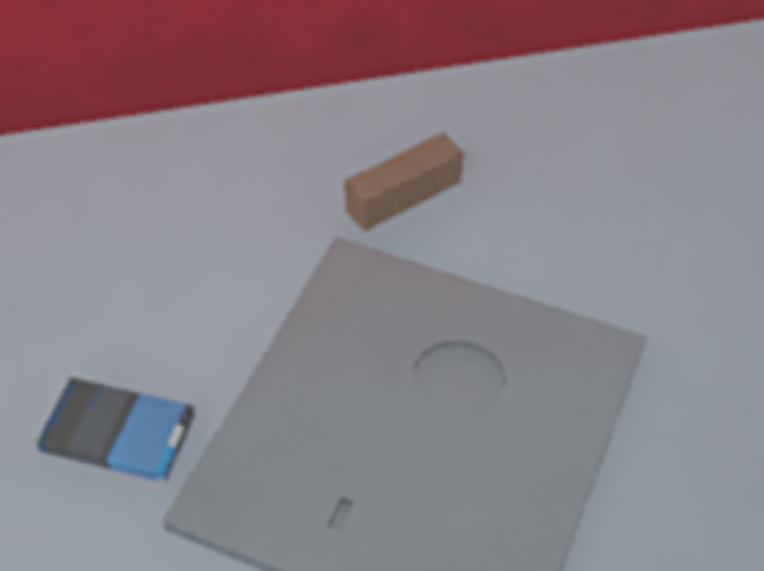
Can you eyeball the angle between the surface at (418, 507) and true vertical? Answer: 90 deg.
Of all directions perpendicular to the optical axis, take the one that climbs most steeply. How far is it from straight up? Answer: 49 deg.
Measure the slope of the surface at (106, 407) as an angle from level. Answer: 0 deg.
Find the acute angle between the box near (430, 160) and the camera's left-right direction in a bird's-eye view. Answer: 35 deg.
